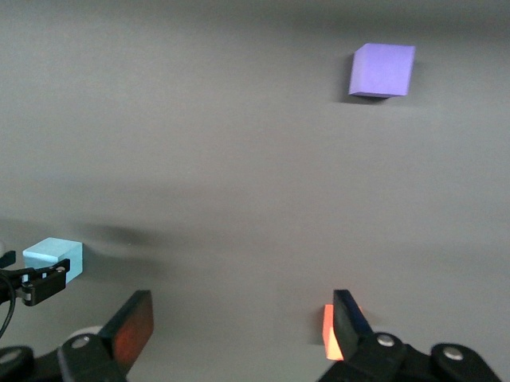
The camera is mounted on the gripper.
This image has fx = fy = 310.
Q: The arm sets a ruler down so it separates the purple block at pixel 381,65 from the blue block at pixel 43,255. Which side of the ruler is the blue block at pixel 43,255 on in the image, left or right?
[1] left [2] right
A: [1]
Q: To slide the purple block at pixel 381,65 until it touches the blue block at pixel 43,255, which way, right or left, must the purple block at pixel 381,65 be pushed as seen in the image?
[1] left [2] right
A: [1]
